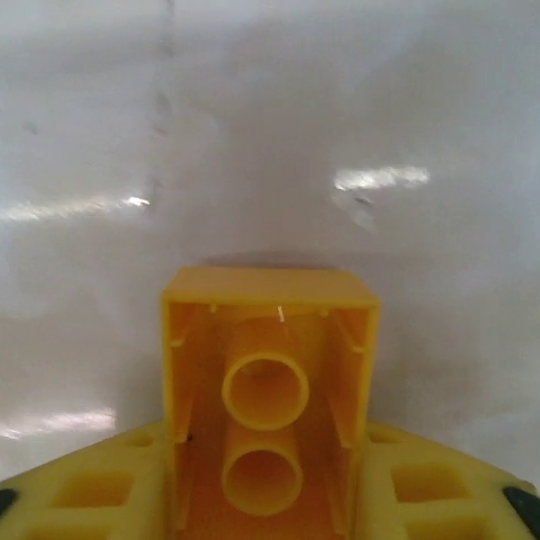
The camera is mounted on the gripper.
Prompt: From the end effector's own viewpoint, up or down to point at the orange-yellow lego at (x=269, y=372)? Tell me briefly.
Response: Up, in the image.

Prompt: What left-right shift would put the TCP in line with the orange-yellow lego at (x=269, y=372) (millimetres)? Roughly is fine. Tell me briefly.
Response: I'd say 3 mm right.

